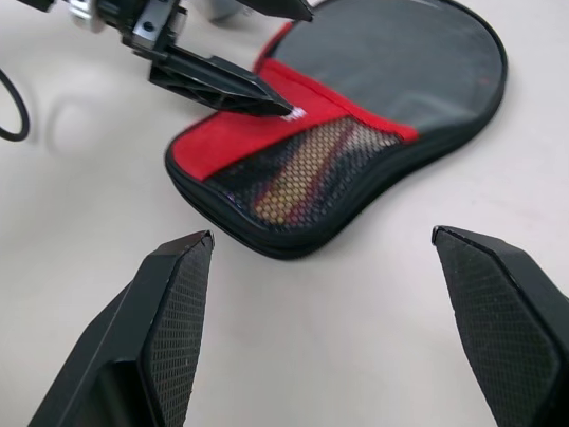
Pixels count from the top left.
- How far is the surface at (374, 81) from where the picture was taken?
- 28.0 centimeters.
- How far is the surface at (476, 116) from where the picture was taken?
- 26.7 centimeters.
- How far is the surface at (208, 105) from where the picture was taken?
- 24.5 centimeters.
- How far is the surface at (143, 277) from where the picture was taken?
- 7.3 centimeters.
